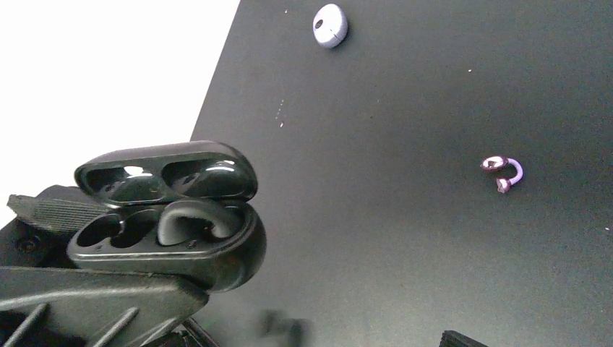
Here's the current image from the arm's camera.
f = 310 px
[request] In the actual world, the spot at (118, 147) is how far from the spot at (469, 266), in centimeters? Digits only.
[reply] 62.5
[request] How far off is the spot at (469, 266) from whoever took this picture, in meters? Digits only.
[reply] 0.244
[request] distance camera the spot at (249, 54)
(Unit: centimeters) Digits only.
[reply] 58.2
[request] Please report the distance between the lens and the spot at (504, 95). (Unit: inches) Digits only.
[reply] 10.4
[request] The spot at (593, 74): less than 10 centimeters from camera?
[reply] no
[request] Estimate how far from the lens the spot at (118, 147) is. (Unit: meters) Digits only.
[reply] 0.608
